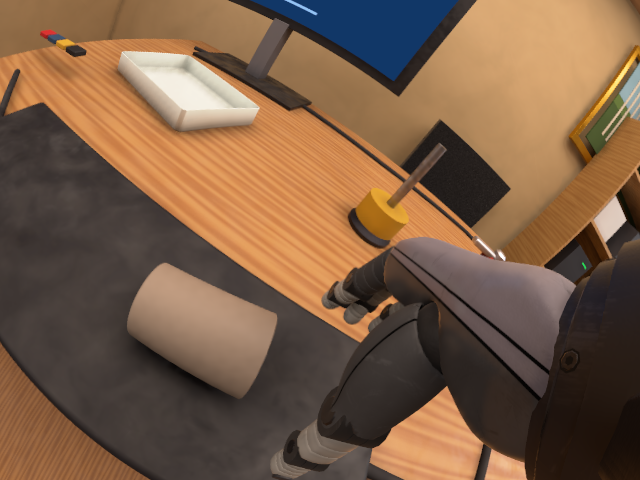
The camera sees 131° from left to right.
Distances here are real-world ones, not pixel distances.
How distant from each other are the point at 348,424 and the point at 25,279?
25.3 cm

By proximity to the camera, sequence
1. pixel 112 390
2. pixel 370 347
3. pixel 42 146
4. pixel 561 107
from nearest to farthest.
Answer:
1. pixel 370 347
2. pixel 112 390
3. pixel 42 146
4. pixel 561 107

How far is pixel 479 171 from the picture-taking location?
1304 millimetres

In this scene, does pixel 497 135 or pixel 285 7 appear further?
pixel 497 135

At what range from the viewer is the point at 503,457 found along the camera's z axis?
0.959 feet

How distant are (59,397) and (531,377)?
238 mm

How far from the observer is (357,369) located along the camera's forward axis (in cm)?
7.8

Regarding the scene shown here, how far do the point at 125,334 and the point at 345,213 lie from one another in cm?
41.3

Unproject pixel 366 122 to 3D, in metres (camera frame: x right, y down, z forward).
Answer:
(0.260, -0.658, 1.462)

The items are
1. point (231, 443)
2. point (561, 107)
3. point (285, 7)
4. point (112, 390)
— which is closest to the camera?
point (112, 390)

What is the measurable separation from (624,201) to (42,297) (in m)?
2.465

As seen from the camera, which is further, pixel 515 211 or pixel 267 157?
pixel 515 211

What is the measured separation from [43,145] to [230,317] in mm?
326

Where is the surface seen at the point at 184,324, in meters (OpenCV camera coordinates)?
(-0.082, 0.051, 0.150)

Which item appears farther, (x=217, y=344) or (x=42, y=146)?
(x=42, y=146)

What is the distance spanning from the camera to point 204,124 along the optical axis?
0.431 m

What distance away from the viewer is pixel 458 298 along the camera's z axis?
0.062 m

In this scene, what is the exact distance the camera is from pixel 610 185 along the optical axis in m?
0.877

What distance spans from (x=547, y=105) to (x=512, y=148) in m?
0.357

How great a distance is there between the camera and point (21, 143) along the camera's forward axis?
185mm

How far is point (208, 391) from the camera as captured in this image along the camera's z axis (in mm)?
180

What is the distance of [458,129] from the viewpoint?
4.384 ft

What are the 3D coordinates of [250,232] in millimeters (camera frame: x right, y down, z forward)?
(-87, -9, 345)
